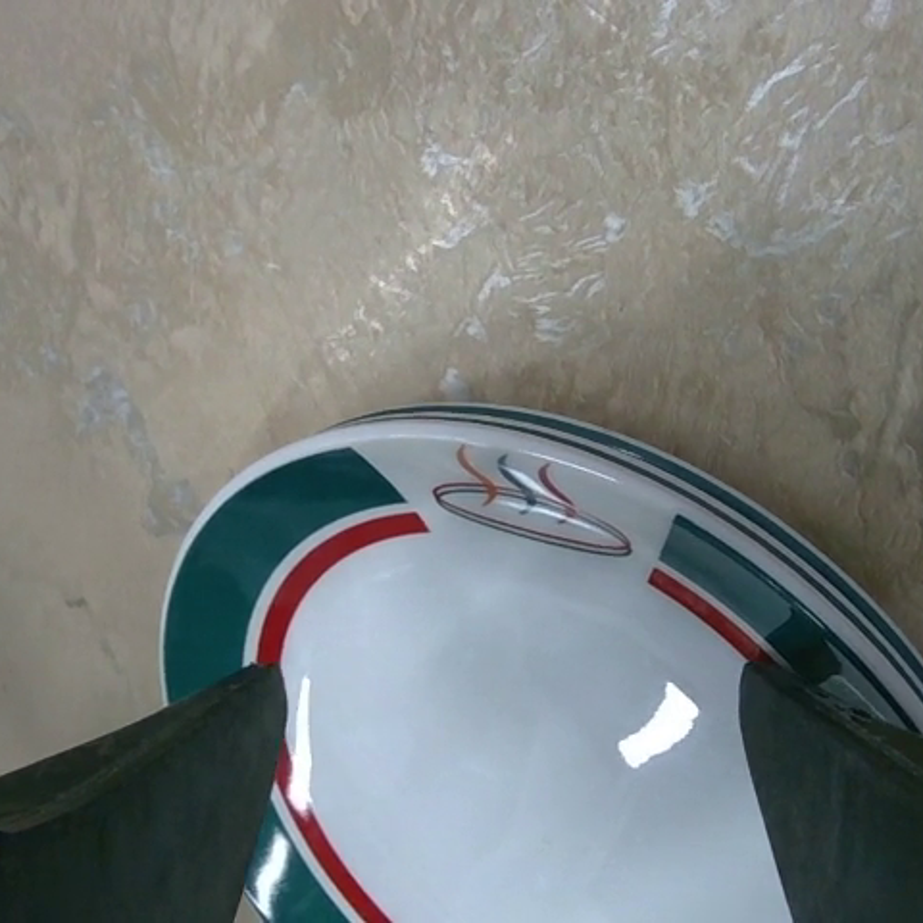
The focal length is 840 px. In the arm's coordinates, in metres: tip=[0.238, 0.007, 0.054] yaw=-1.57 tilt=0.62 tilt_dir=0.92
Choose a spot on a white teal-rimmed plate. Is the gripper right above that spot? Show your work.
White teal-rimmed plate: pixel (508, 587)
Spot straight below the gripper: (575, 606)
Gap right in the picture ≈ -0.015 m
Gap up in the picture ≈ 0.000 m
Picture right, in the arm's axes = (cos(yaw), sin(yaw)) = (cos(-1.57), sin(-1.57)) = (0.001, -1.000)
Picture up, in the arm's axes = (-sin(yaw), cos(yaw)) = (1.000, 0.001)
Move = gap right × picture right + gap up × picture up = -0.015 × (0.001, -1.000) + 0.000 × (1.000, 0.001) = (0.000, 0.015) m
Target = tip + move = (0.238, 0.007) + (0.000, 0.015) = (0.238, 0.022) m
Length of the move = √(0.000² + 0.015²) = 0.015 m
Lined up (within 0.02 m)? 0.015 < 0.02, so yes
